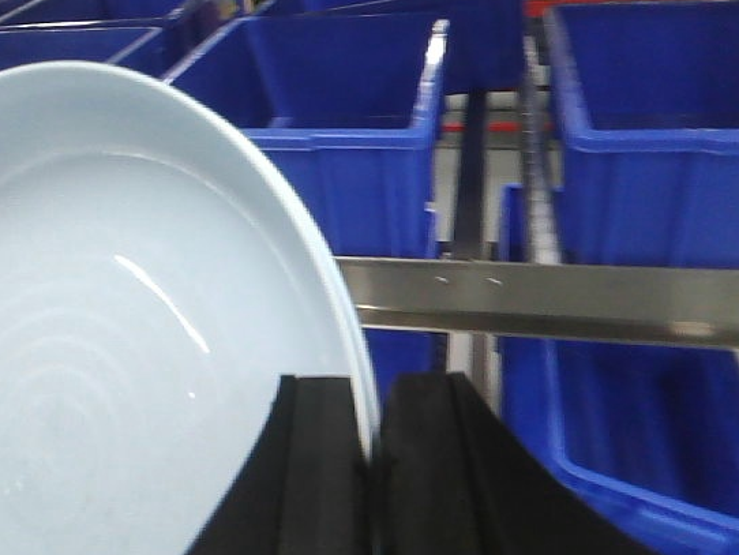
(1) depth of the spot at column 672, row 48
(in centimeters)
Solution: The spot at column 672, row 48 sits 100 centimeters from the camera.
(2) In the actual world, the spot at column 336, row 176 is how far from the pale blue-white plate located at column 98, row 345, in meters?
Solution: Straight-line distance, the spot at column 336, row 176 to the pale blue-white plate located at column 98, row 345: 0.54 meters.
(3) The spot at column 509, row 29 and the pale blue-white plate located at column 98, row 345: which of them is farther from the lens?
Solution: Between the spot at column 509, row 29 and the pale blue-white plate located at column 98, row 345, the more distant from the lens is the spot at column 509, row 29.
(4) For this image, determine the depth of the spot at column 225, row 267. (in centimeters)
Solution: The spot at column 225, row 267 sits 17 centimeters from the camera.
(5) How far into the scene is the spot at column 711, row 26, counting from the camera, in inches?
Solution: The camera sees the spot at column 711, row 26 at a depth of 38 inches.
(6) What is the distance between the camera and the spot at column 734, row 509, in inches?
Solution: The z-distance from the camera to the spot at column 734, row 509 is 36 inches.
